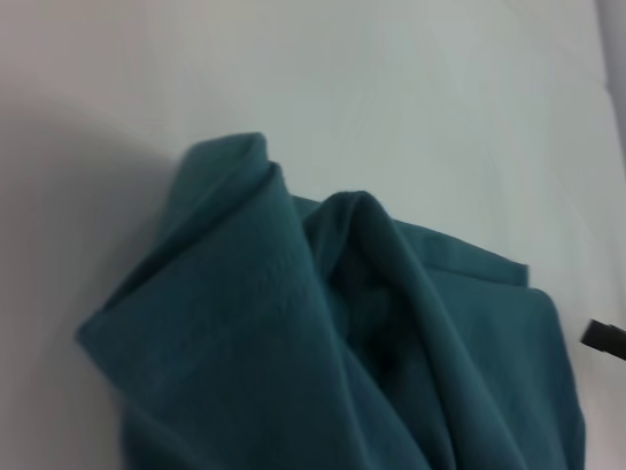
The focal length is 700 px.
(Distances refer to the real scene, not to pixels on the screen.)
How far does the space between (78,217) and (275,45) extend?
6.10 inches

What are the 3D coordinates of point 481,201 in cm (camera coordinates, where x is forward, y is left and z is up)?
(51.8, -12.5, 2.5)

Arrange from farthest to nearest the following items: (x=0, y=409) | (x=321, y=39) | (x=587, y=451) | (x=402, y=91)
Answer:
(x=587, y=451), (x=402, y=91), (x=321, y=39), (x=0, y=409)

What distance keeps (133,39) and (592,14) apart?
778 millimetres

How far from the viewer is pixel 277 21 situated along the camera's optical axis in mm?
363

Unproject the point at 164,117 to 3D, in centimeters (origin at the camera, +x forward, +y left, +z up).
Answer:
(29.0, 6.1, 4.8)

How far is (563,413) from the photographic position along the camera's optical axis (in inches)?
19.18

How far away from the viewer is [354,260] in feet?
1.042

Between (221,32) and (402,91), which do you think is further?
(402,91)

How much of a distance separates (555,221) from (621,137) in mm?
330

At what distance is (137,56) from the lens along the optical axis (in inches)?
11.20

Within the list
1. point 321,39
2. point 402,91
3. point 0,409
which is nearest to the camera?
point 0,409

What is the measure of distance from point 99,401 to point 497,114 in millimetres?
435

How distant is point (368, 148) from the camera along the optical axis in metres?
0.407

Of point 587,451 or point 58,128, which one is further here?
point 587,451

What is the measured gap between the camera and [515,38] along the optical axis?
25.52 inches

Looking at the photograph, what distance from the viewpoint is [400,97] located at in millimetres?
451

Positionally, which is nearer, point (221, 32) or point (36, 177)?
point (36, 177)

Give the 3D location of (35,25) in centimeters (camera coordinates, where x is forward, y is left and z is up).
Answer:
(25.0, 9.8, 7.4)

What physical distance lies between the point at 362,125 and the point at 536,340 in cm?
19.8

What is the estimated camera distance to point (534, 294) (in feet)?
1.636

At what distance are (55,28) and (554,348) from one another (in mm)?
389

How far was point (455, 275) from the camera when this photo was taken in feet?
1.413
